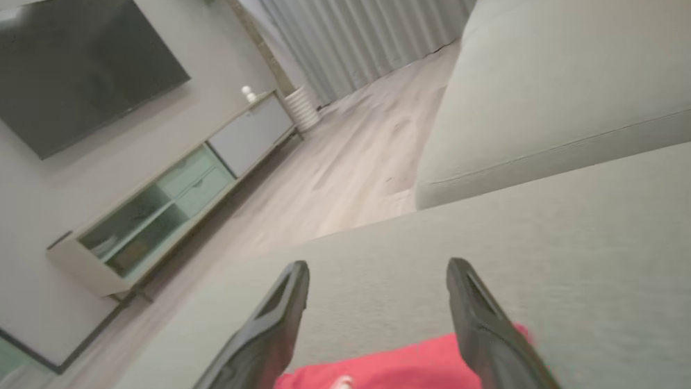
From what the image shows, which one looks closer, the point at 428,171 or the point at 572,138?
the point at 572,138

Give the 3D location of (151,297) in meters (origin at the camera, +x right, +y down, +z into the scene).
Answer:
(-1.118, 0.594, 1.977)

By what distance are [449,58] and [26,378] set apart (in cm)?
372.8

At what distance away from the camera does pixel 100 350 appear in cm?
174.6

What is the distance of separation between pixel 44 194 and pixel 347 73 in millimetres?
2969

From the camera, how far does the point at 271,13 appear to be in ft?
12.952

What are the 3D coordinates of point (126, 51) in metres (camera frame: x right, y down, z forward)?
(-1.434, -0.931, 2.459)

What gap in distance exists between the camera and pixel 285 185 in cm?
239.5

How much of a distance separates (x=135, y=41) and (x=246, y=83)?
3.228 feet

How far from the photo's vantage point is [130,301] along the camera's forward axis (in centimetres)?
211.3

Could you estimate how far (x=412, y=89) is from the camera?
2.731 meters

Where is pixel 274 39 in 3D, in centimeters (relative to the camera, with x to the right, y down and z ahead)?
(-72.8, -160.2, 386.9)

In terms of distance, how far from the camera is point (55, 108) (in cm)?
203.2

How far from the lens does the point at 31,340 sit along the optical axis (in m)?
1.683

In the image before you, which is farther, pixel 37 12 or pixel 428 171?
pixel 37 12

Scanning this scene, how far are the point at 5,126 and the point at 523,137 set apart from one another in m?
2.454

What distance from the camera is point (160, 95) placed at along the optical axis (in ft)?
8.479

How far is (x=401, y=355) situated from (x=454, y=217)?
0.204 meters

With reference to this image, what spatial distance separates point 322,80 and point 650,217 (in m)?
4.165

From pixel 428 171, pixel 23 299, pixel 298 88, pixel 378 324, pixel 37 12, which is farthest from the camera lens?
pixel 298 88

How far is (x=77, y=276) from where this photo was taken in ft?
6.192

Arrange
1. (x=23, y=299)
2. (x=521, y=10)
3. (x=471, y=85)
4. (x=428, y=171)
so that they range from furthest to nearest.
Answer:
(x=23, y=299) > (x=521, y=10) > (x=471, y=85) > (x=428, y=171)

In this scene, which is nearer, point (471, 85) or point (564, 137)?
point (564, 137)
